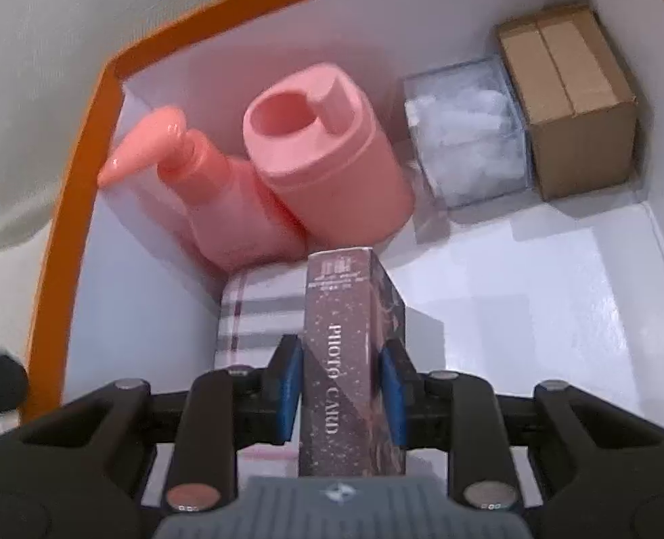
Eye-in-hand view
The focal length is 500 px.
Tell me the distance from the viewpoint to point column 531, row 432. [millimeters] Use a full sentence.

The distance from the camera to point column 531, row 432 is 85 millimeters.

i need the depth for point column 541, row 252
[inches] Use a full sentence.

Along the camera's viewing axis, point column 541, row 252 is 7.1 inches out.

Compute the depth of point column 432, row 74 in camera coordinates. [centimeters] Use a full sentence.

Point column 432, row 74 appears at a camera distance of 17.6 centimeters.

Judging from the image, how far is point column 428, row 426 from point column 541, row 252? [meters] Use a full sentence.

The vector from point column 428, row 426 to point column 541, row 252 has a length of 0.112 meters.

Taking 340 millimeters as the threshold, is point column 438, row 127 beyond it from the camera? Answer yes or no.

no

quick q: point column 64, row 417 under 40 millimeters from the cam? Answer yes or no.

no

